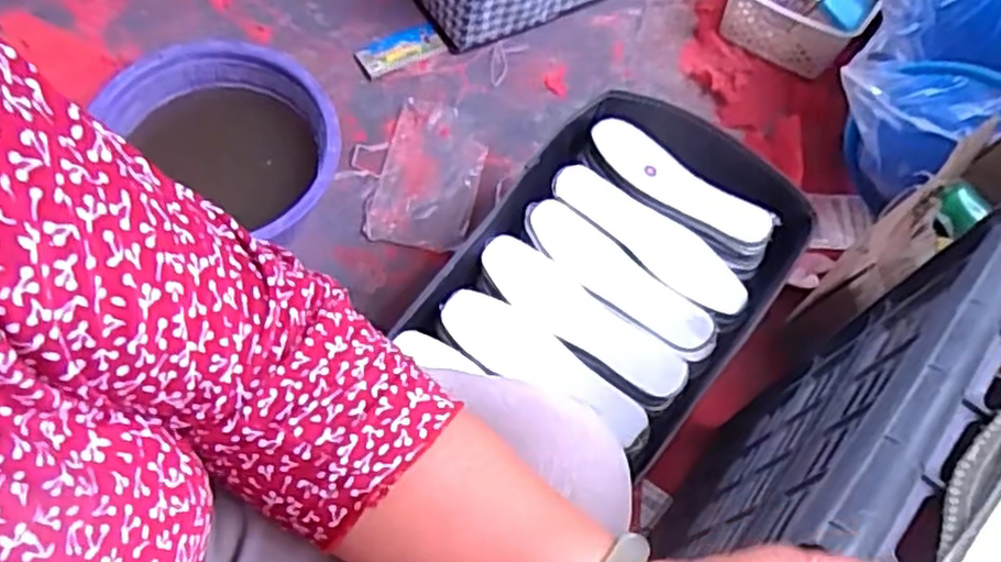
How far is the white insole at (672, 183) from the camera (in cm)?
83.6
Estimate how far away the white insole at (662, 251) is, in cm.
81.7
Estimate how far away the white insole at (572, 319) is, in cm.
75.5
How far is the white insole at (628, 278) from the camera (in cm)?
80.6
